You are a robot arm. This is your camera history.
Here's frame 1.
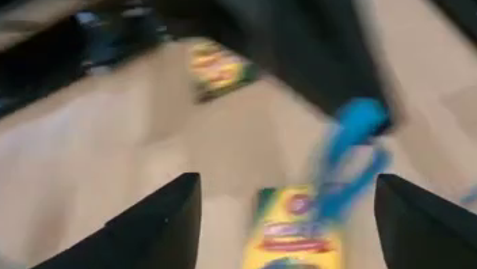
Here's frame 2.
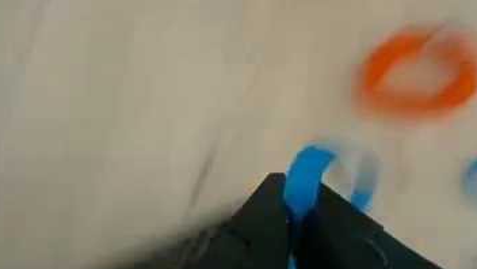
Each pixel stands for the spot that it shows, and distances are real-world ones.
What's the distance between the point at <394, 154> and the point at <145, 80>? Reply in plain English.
~12.2 centimetres
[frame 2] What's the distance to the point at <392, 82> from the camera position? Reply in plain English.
The depth is 20.6 centimetres.
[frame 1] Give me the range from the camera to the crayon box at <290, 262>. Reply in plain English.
It's 31.1 centimetres away.
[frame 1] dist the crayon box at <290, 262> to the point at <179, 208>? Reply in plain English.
Roughly 24.4 centimetres in a straight line.
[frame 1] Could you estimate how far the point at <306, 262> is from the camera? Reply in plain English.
Roughly 30.6 centimetres from the viewpoint.
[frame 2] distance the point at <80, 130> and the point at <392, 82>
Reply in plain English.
It comes to 14.9 centimetres.
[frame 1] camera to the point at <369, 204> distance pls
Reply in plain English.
Its depth is about 32.5 centimetres.
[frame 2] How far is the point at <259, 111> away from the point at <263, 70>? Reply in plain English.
Approximately 2.0 centimetres.
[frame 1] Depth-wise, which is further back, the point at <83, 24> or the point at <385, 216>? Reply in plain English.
It's the point at <83, 24>.
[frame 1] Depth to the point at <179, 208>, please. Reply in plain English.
It's roughly 8.4 centimetres from the lens.
